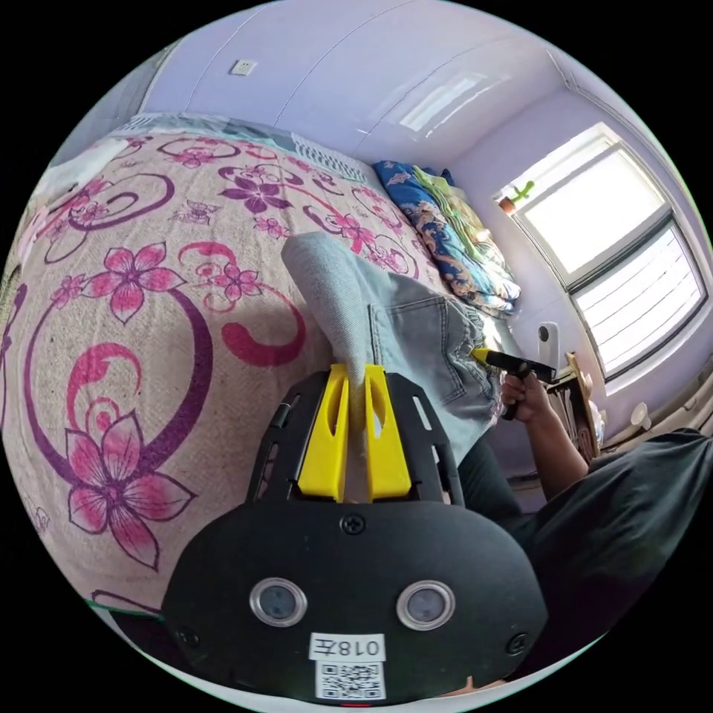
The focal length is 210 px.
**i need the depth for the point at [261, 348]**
~215 mm

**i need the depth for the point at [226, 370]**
~180 mm

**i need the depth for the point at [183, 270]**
~187 mm

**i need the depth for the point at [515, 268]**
~1019 mm

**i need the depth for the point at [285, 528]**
~44 mm

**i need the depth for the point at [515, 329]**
~1079 mm

